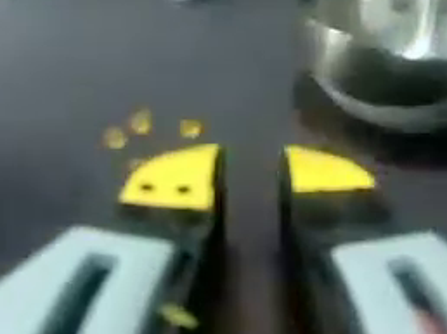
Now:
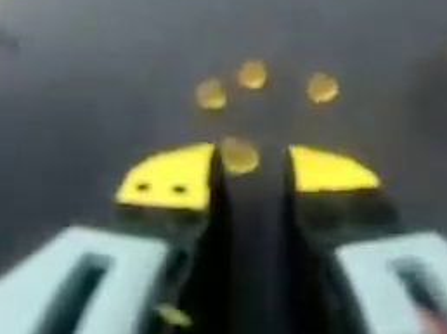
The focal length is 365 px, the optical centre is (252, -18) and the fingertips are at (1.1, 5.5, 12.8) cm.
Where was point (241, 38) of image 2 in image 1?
[129, 97]
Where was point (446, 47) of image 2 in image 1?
[286, 90]
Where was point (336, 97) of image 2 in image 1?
[200, 134]
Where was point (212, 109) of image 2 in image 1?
[116, 149]
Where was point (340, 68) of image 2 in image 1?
[203, 113]
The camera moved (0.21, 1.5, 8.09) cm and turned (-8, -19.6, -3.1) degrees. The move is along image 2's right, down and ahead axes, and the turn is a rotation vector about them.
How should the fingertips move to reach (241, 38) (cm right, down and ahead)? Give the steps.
In image 1: (129, 97)
Lens distortion: too large to triangulate
Estimated depth ≈ 23.3 cm
Right of the camera = (x - centre x) * depth / focal length = (241 - 252) * 23.3 / 365 = -0.7 cm
Down from the camera = (y - centre y) * depth / focal length = (38 - (-18)) * 23.3 / 365 = 3.6 cm
Offset = (right, down, depth) - fingertips = (-0.7, 3.6, 23.3) - (1.1, 5.5, 12.8) = (-1.8, -1.9, 10.5) cm
Between the fingers? no
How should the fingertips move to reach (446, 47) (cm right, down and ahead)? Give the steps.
In image 1: (286, 90)
Lens distortion: too large to triangulate
Estimated depth ≈ 21.8 cm
Right of the camera ≈ 13.0 cm
Down from the camera ≈ 4.4 cm
Offset = (right, down, depth) - fingertips = (13.0, 4.4, 21.8) - (1.1, 5.5, 12.8) = (11.9, -1.1, 9.0) cm
Between the fingers? no
